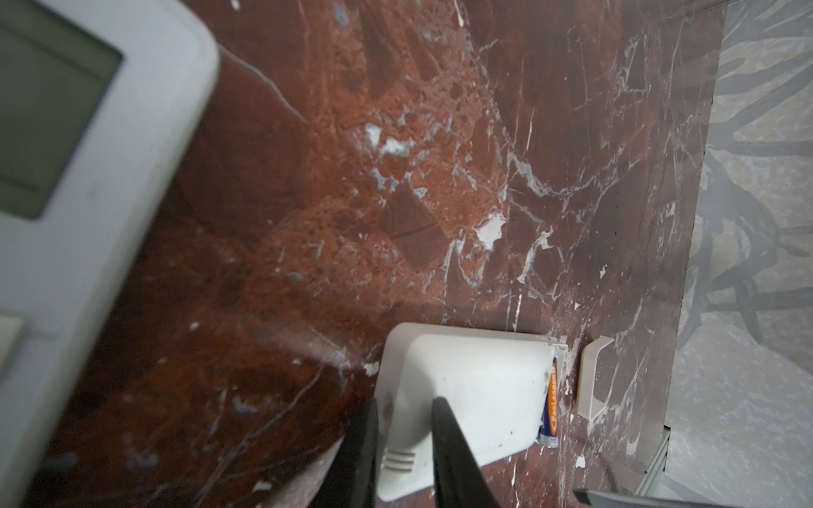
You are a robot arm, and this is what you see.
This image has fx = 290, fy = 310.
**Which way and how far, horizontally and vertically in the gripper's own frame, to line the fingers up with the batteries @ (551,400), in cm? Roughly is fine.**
Right 8 cm / down 4 cm

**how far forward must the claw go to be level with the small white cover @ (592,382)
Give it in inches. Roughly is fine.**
3 in

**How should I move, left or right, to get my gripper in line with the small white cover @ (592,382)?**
Right

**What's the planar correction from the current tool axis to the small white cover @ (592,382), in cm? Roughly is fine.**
Right 14 cm / down 9 cm

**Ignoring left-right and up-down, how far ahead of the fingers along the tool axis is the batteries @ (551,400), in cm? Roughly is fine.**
4 cm

